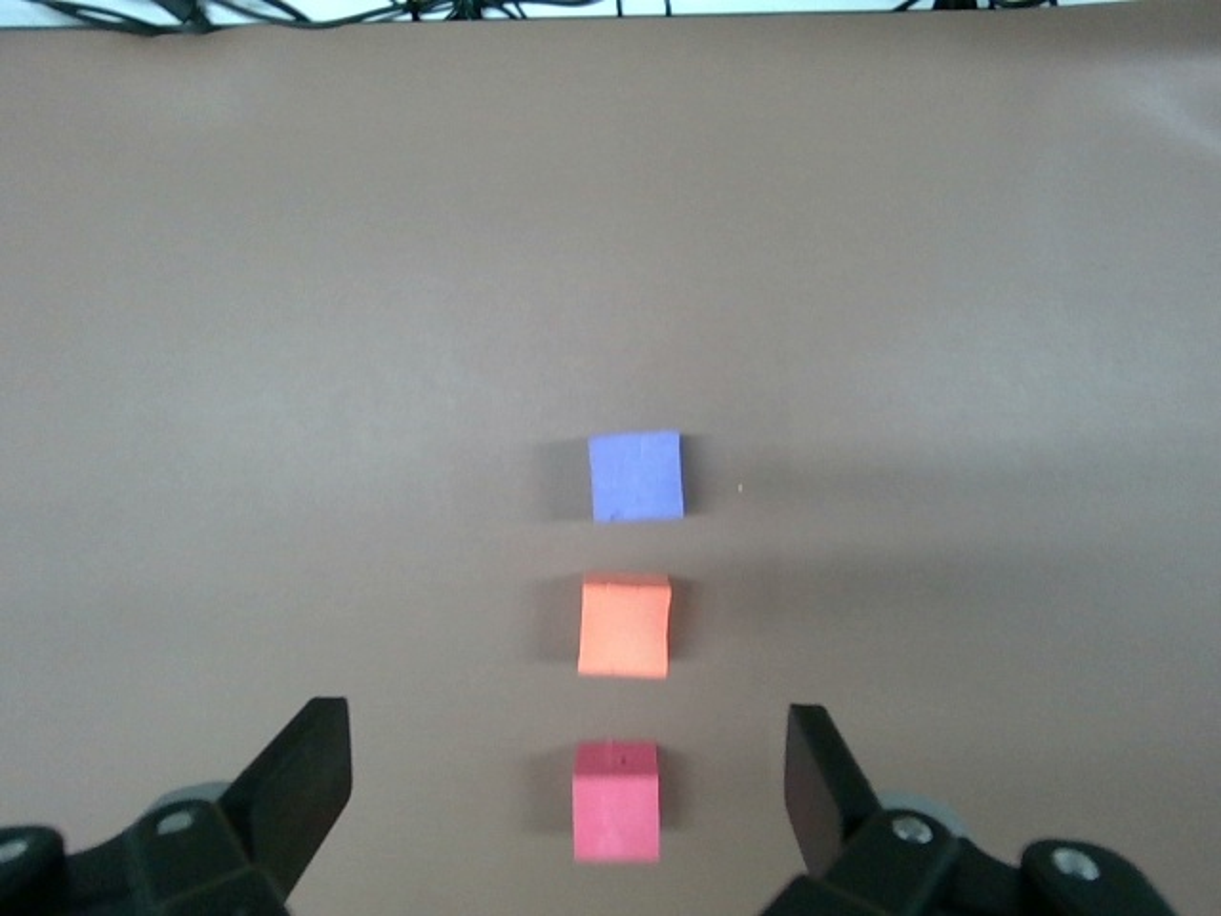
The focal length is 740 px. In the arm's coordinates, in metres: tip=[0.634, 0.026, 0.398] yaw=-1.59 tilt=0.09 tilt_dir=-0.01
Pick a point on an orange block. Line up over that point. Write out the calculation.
Orange block: at (624, 609)
Spot straight below the gripper: (605, 551)
Gap right in the image ≈ 0.014 m
Gap up in the image ≈ -0.036 m
Image right, in the arm's axes = (cos(yaw), sin(yaw)) = (cos(-1.59), sin(-1.59)) = (-0.019, -1.000)
Image up, in the arm's axes = (-sin(yaw), cos(yaw)) = (1.000, -0.019)
Move = gap right × image right + gap up × image up = 0.014 × (-0.019, -1.000) + (-0.036) × (1.000, -0.019) = (-0.036, -0.013) m
Target = tip + move = (0.634, 0.026) + (-0.036, -0.013) = (0.598, 0.013) m
Distance to move = √((-0.036)² + (-0.013)²) = 0.038 m
Lined up before the move (within 0.02 m)? 0.038 ≥ 0.02, so no
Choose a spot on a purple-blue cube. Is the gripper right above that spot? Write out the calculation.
Purple-blue cube: at (634, 466)
Spot straight below the gripper: (605, 551)
Gap right in the image ≈ 0.022 m
Gap up in the image ≈ 0.063 m
Image right, in the arm's axes = (cos(yaw), sin(yaw)) = (cos(-1.59), sin(-1.59)) = (-0.019, -1.000)
Image up, in the arm's axes = (-sin(yaw), cos(yaw)) = (1.000, -0.019)
Move = gap right × image right + gap up × image up = 0.022 × (-0.019, -1.000) + 0.063 × (1.000, -0.019) = (0.063, -0.023) m
Target = tip + move = (0.634, 0.026) + (0.063, -0.023) = (0.697, 0.003) m
Distance to move = √(0.063² + (-0.023)²) = 0.067 m
Lined up (within 0.02 m)? 0.067 ≥ 0.02, so no
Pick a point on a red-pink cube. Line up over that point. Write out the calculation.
Red-pink cube: at (617, 802)
Spot straight below the gripper: (605, 551)
Gap right in the image ≈ 0.005 m
Gap up in the image ≈ -0.170 m
Image right, in the arm's axes = (cos(yaw), sin(yaw)) = (cos(-1.59), sin(-1.59)) = (-0.019, -1.000)
Image up, in the arm's axes = (-sin(yaw), cos(yaw)) = (1.000, -0.019)
Move = gap right × image right + gap up × image up = 0.005 × (-0.019, -1.000) + (-0.170) × (1.000, -0.019) = (-0.170, -0.002) m
Target = tip + move = (0.634, 0.026) + (-0.170, -0.002) = (0.464, 0.024) m
Distance to move = √((-0.170)² + (-0.002)²) = 0.170 m
Lined up before the move (within 0.02 m)? 0.170 ≥ 0.02, so no
